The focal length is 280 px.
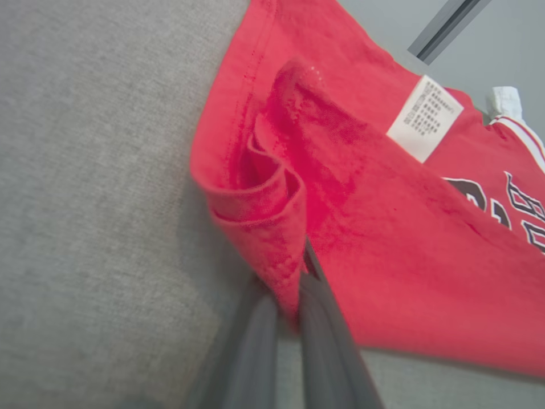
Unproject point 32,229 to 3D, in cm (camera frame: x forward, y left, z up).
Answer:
(8.0, 6.7, -0.7)

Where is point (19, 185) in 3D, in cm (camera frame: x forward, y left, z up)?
(8.3, 7.3, 0.5)

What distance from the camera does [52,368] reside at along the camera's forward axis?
0.07m

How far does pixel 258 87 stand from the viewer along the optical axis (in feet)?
0.45

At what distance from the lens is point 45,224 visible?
81 mm

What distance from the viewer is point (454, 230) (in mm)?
132

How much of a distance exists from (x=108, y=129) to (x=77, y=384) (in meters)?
0.08

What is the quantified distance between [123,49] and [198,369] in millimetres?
128

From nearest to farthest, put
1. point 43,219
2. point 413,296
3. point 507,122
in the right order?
point 43,219 < point 413,296 < point 507,122

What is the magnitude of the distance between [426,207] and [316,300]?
0.291ft

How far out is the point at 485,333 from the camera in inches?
4.54

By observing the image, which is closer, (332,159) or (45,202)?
(45,202)

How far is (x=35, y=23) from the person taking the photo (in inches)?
4.43

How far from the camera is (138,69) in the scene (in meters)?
0.12

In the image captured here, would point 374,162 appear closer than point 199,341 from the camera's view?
No

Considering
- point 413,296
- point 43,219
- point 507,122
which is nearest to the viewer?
point 43,219

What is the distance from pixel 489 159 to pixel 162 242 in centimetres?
25.4

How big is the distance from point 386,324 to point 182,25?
0.555 ft

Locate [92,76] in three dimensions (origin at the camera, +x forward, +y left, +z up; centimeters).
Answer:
(11.0, 6.8, 4.9)

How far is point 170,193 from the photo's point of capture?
100 mm

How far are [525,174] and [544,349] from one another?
0.582 feet

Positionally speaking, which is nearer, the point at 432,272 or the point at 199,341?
the point at 199,341

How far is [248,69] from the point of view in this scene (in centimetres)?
14.1
